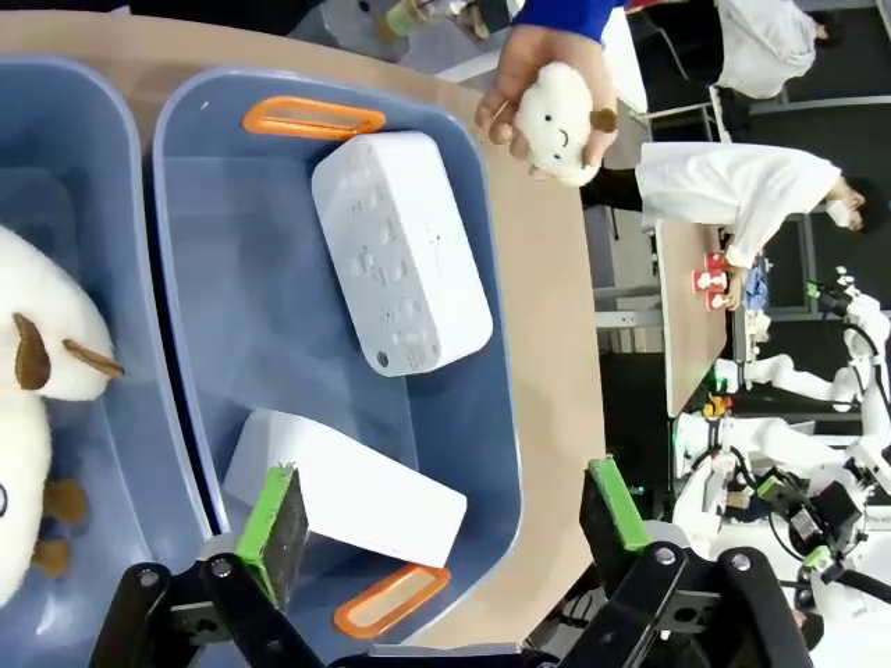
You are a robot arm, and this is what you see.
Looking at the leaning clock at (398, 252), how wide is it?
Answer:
8.2 centimetres
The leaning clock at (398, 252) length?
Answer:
13.4 centimetres
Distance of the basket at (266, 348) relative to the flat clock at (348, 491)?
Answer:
10.3 centimetres
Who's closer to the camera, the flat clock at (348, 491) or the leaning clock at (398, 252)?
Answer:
the flat clock
